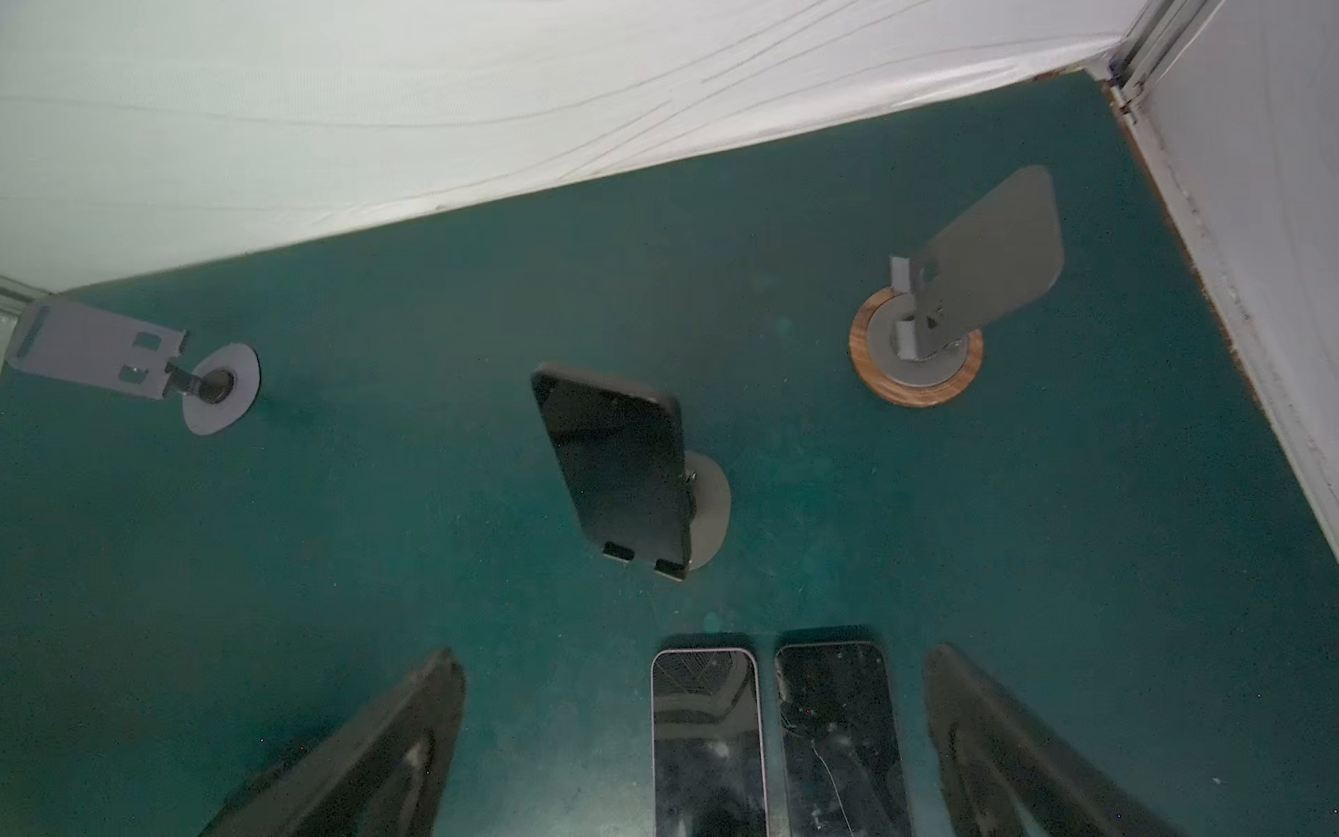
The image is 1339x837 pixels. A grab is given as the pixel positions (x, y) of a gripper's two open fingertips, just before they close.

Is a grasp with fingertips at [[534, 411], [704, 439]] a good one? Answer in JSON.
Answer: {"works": true}

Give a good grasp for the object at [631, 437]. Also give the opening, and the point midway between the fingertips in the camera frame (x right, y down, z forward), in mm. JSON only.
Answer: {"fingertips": [[543, 531], [617, 368]], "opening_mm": 81, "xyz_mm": [-51, 18, 226]}

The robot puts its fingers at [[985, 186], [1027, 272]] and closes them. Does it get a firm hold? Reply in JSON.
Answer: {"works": false, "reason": "finger_hits_object"}

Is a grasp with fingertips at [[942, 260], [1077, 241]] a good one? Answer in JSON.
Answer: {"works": true}

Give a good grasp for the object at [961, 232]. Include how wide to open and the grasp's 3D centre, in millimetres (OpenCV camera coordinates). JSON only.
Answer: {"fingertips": [[978, 186], [1023, 331]], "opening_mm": 84, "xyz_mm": [164, -75, 250]}

